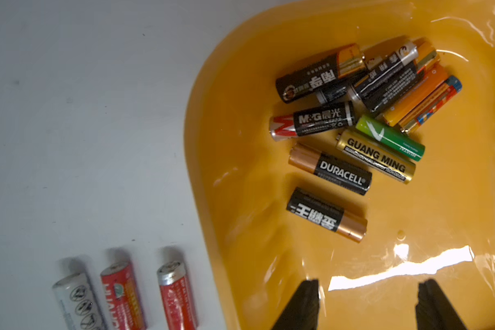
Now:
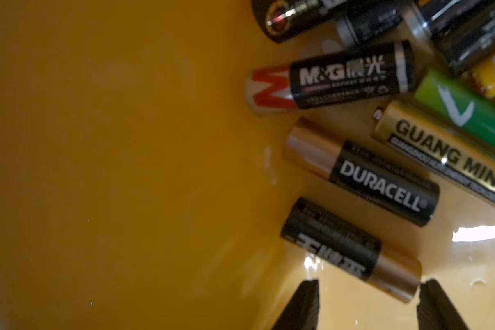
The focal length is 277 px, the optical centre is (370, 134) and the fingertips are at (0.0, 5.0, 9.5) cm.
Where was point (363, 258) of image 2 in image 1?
[335, 216]
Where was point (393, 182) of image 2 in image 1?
[347, 171]
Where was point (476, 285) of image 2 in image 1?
[394, 227]
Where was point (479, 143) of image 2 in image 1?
[388, 148]
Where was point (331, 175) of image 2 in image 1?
[315, 169]
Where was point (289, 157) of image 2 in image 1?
[292, 162]
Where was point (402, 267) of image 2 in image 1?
[355, 221]
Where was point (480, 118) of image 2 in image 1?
[387, 136]
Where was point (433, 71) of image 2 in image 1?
[363, 115]
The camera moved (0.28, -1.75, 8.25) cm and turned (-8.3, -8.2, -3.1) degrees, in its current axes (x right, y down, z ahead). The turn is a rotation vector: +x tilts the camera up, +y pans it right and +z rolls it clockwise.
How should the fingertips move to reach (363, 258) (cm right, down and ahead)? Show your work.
In image 1: (335, 216)
Lens distortion: small
With the camera's turn undone = (335, 216) rotated by (8.3, 8.2, 3.1) degrees = (372, 172)
Disparity in y = 172 - 258 = -86 px
Pixels from centre = 172 - 134 = 38 px
Depth = (focal length * move down - pixels from centre * move ahead) / disparity = (277 * (-1.75) - 38 * 8.25) / (-86) = (-484.75 - 313.5) / (-86) = -798.25 / (-86) = 9.3 cm
Right of the camera: about -0.2 cm
Down from the camera: about 3.9 cm
From the fingertips = (right, down, depth) - fingertips = (-0.2, 3.9, 9.3) - (0.0, 5.0, 9.5) = (-0.2, -1.1, -0.2) cm
Between the fingers? maybe
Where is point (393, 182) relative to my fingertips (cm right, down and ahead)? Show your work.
In image 1: (347, 171)
Lens distortion: small
With the camera's turn undone = (347, 171) rotated by (8.3, 8.2, 3.1) degrees = (386, 130)
Disparity in y = 130 - 182 = -52 px
Pixels from centre = 130 - 134 = -4 px
Depth = (focal length * move down - pixels from centre * move ahead) / disparity = (277 * (-1.75) - (-4) * 8.25) / (-52) = (-484.75 - (-33)) / (-52) = -451.75 / (-52) = 8.7 cm
Right of the camera = (x - centre x) * depth / focal length = (393 - 370) * 8.7 / 277 = 0.7 cm
Down from the camera = (y - centre y) * depth / focal length = (182 - 134) * 8.7 / 277 = 1.5 cm
From the fingertips = (right, down, depth) - fingertips = (0.7, 1.5, 8.7) - (0.0, 5.0, 9.5) = (0.7, -3.5, -0.8) cm
Between the fingers? no
